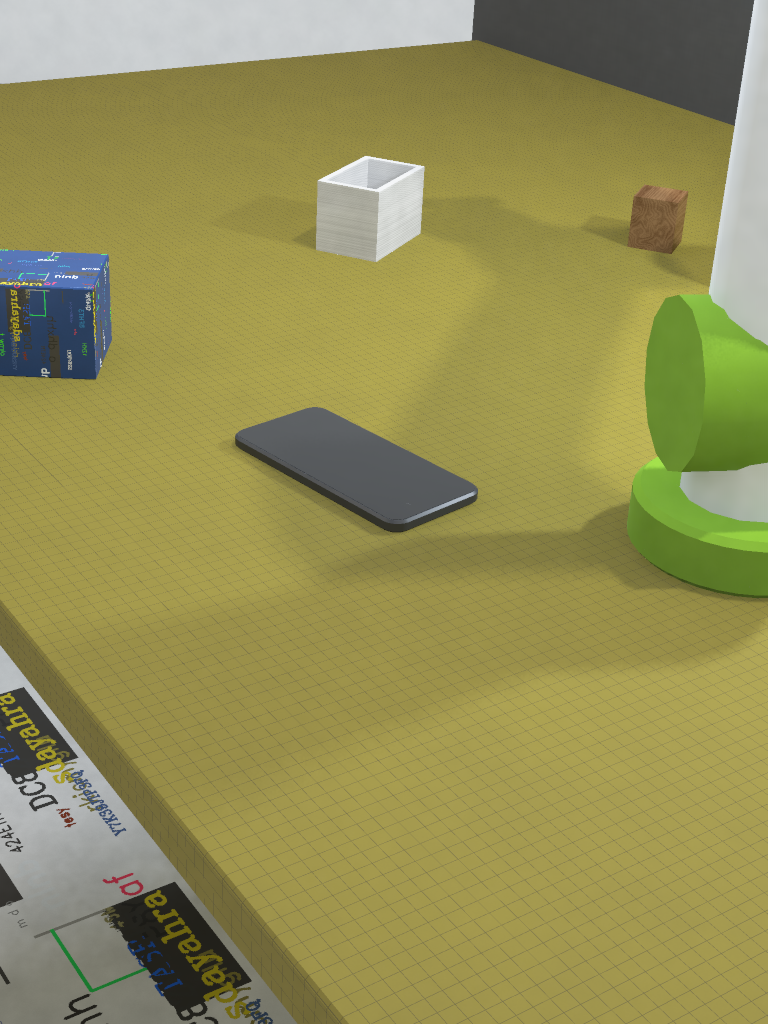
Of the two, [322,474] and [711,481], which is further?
[322,474]

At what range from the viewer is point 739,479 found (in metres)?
0.848

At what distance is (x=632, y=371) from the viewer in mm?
1128

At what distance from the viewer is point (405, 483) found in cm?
93.7

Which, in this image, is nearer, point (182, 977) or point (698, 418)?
point (698, 418)

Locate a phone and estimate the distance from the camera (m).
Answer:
[357, 469], 0.950 m

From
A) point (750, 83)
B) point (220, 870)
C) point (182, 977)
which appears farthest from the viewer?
point (182, 977)

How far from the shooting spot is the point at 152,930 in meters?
1.456

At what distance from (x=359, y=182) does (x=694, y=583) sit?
0.636 meters

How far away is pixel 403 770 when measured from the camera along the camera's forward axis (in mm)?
705

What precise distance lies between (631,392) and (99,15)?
343.8 cm

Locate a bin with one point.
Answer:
[368,210]

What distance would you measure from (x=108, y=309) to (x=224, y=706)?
0.455 metres

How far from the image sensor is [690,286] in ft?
4.250

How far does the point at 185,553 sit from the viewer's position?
86.7cm

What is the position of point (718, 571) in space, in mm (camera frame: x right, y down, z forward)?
(182, 32, 847)

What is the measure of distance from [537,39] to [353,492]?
128.3cm

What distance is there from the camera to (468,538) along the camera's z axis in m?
0.898

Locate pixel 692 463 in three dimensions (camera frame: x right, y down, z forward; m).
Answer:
(0.165, -0.026, 0.832)
